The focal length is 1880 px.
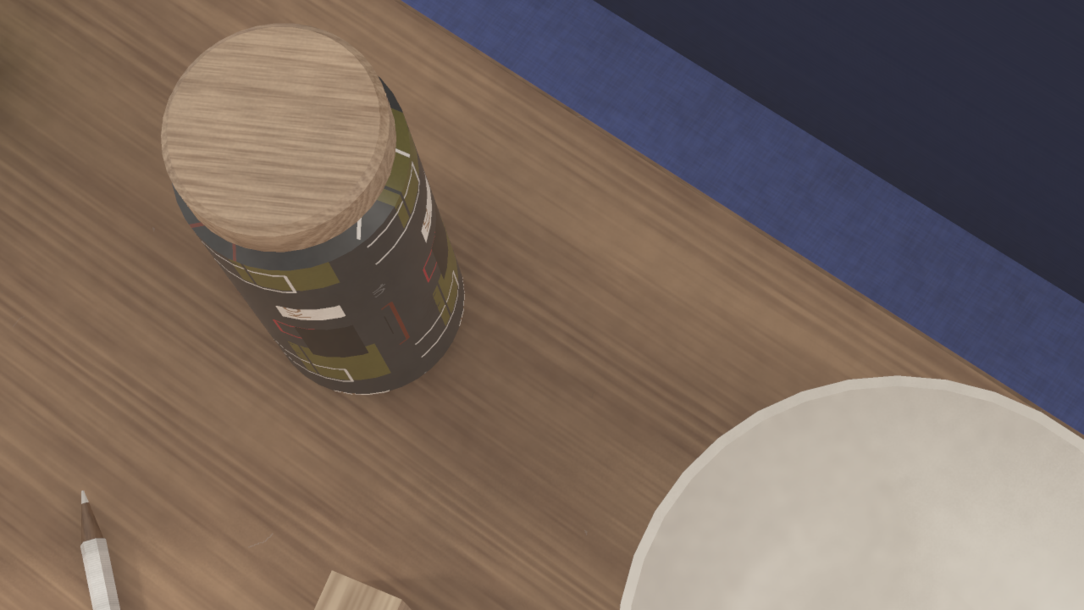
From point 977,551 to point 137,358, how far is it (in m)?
0.265

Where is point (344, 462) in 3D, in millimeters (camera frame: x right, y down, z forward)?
(-61, 48, 579)

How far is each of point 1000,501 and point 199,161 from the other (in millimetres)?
249

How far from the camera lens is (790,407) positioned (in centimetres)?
52.3

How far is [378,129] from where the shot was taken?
45.4cm

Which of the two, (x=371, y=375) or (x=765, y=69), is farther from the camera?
(x=765, y=69)

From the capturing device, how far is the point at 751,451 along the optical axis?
531 mm

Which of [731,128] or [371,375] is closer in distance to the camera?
[371,375]

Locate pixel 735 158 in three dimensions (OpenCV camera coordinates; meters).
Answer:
(0.130, -0.098, 1.261)

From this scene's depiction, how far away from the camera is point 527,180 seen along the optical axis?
23.73 inches

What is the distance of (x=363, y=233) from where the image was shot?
46.6 centimetres

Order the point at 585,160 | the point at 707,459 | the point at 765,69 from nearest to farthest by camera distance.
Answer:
the point at 707,459, the point at 585,160, the point at 765,69

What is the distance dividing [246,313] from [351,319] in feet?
0.317

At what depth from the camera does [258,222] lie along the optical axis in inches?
17.67

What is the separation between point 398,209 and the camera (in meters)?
0.473

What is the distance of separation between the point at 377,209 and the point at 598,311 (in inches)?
5.38

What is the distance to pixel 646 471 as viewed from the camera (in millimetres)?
571
